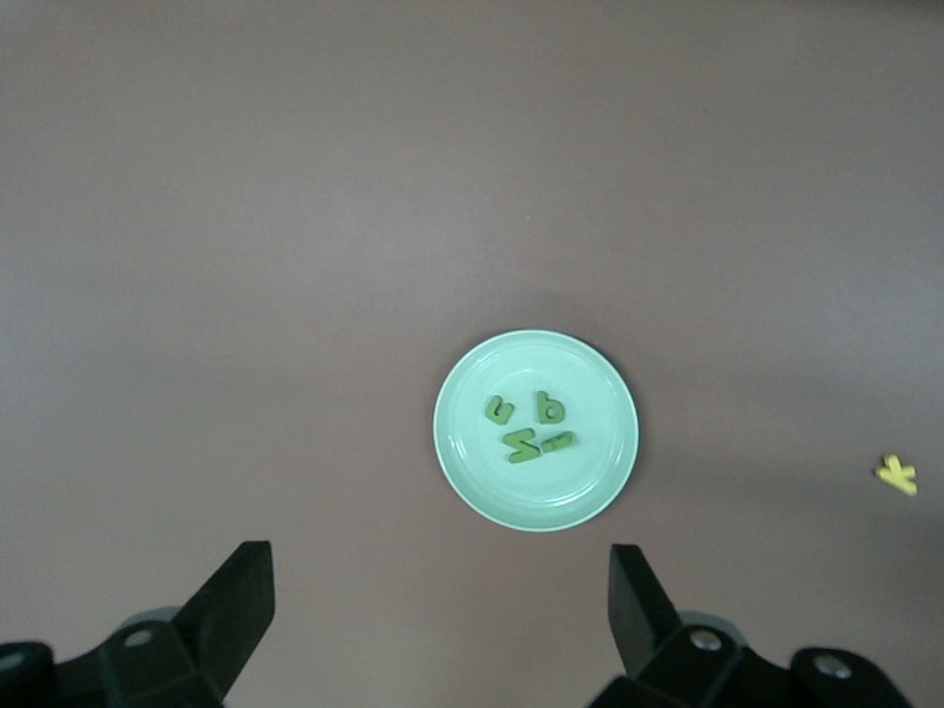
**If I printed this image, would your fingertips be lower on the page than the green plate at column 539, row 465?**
Yes.

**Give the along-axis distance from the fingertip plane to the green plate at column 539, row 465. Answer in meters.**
0.41 m forward.

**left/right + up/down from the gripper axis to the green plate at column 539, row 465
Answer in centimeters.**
Move 7 cm right and 8 cm down.

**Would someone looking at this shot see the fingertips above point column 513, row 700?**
Yes.

